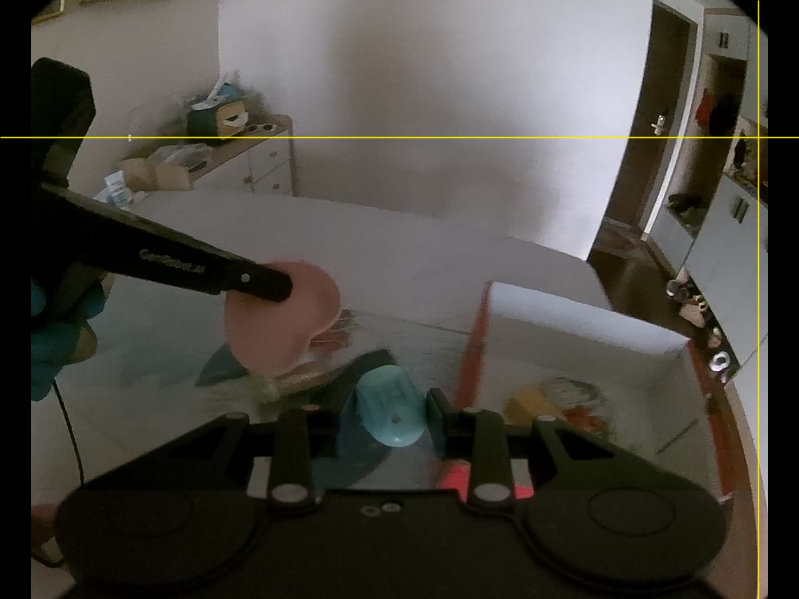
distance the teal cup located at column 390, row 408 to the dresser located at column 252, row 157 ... 1140 mm
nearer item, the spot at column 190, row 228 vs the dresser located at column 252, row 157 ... The spot at column 190, row 228
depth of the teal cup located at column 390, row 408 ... 128 mm
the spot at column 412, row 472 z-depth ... 307 mm
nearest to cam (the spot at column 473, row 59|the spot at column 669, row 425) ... The spot at column 669, row 425
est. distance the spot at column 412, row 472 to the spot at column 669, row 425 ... 316 mm
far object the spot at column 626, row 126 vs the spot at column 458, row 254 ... The spot at column 626, row 126
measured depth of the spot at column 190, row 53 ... 829 mm
